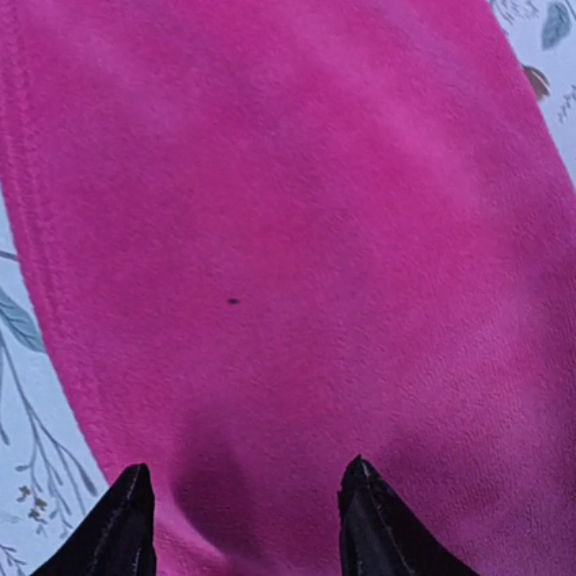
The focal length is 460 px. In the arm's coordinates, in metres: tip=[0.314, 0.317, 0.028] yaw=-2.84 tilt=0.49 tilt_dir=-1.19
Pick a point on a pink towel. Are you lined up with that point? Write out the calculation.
Pink towel: at (280, 197)
Spot straight below the gripper: (250, 450)
Offset right in the picture ≈ 0.009 m
Offset up in the picture ≈ 0.065 m
Picture right, in the arm's axes = (cos(yaw), sin(yaw)) = (cos(-2.84), sin(-2.84)) = (-0.955, -0.297)
Picture up, in the arm's axes = (-sin(yaw), cos(yaw)) = (0.297, -0.955)
Move = offset right × picture right + offset up × picture up = 0.009 × (-0.955, -0.297) + 0.065 × (0.297, -0.955) = (0.011, -0.065) m
Target = tip + move = (0.314, 0.317) + (0.011, -0.065) = (0.325, 0.252) m
Length of the move = √(0.011² + (-0.065)²) = 0.066 m
Lined up (within 0.02 m)? 0.066 ≥ 0.02, so no
